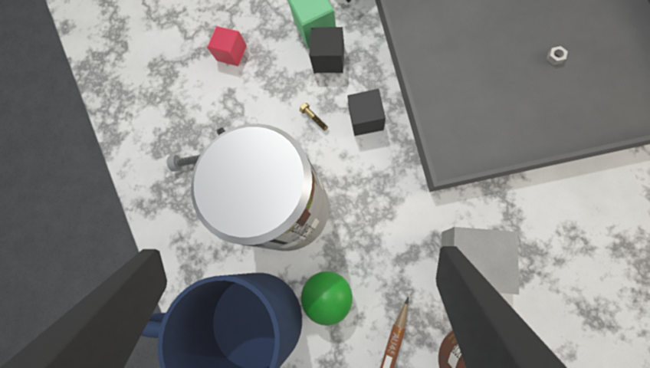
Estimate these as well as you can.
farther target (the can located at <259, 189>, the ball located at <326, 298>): The ball.
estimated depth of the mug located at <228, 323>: 285 millimeters.
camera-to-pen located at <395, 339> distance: 263 millimeters.
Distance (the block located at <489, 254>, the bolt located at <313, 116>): 185 millimeters.
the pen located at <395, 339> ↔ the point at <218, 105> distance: 264 millimeters.
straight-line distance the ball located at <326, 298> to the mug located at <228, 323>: 97 millimeters.
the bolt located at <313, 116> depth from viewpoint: 315 millimeters.
